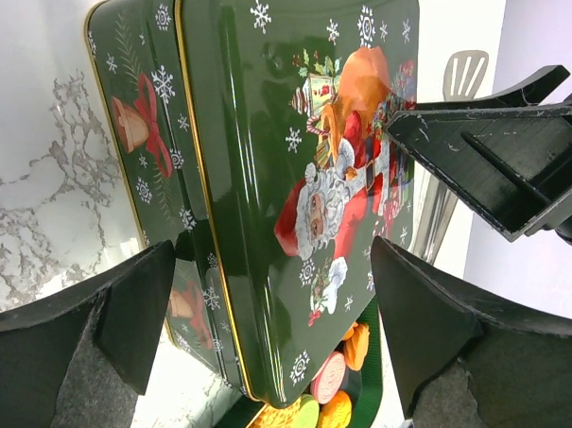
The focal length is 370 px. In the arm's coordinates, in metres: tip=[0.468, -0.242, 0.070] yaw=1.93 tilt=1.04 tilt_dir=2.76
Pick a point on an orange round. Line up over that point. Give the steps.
Orange round: pixel (338, 413)
Where the gripper would land: (270, 249)
Error right in the image ~ 0.141 m
Error up in the image ~ -0.199 m
Image right, in the arm's axes = (cos(yaw), sin(yaw)) = (cos(1.93), sin(1.93)) = (-0.352, 0.936)
Image up, in the arm's axes = (-sin(yaw), cos(yaw)) = (-0.936, -0.352)
Move = error right * image right + error up * image up = 0.141 * (-0.352, 0.936) + (-0.199) * (-0.936, -0.352) = (0.137, 0.202) m
Target = tip + move = (0.468, -0.242) + (0.137, 0.202) = (0.605, -0.040) m
Distance to move = sqrt(0.137**2 + 0.202**2) = 0.244 m
Lined up before moving (within 0.02 m)? 0.244 >= 0.02, so no
